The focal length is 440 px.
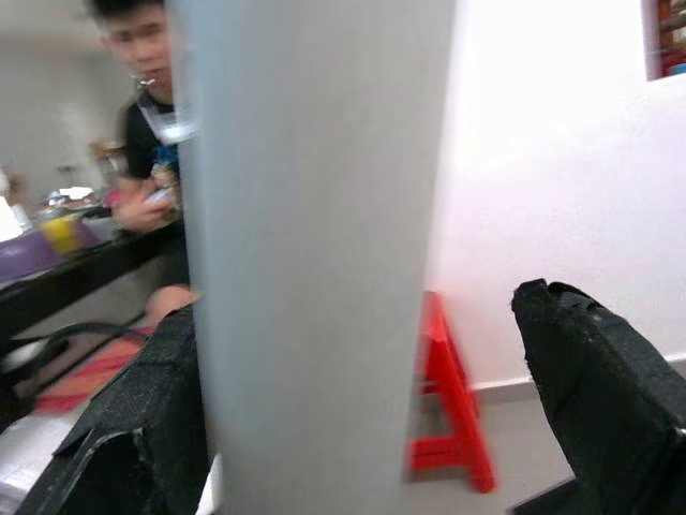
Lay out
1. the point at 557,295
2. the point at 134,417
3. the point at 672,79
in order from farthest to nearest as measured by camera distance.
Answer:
the point at 672,79 > the point at 557,295 > the point at 134,417

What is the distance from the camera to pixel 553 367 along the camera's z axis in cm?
8.2

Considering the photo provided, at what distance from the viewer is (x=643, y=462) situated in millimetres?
62

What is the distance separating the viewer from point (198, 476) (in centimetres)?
7.0

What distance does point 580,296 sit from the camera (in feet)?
0.291

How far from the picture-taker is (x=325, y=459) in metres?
0.067

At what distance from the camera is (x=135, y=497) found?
0.060m

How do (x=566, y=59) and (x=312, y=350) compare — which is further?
(x=566, y=59)

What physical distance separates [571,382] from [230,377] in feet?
0.191

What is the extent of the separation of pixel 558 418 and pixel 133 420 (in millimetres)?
75

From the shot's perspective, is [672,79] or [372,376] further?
[672,79]

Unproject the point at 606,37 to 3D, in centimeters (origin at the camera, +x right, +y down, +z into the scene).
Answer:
(51.9, -42.1, 82.9)

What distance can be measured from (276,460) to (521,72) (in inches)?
37.80

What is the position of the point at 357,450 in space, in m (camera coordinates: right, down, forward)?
(0.003, 0.031, 0.068)

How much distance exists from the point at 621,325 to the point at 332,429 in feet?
0.180

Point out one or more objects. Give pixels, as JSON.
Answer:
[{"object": "red stool", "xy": [449, 396]}, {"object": "seated person", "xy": [144, 138]}]

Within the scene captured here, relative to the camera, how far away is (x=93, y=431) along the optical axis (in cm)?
6.0

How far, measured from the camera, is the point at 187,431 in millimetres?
68
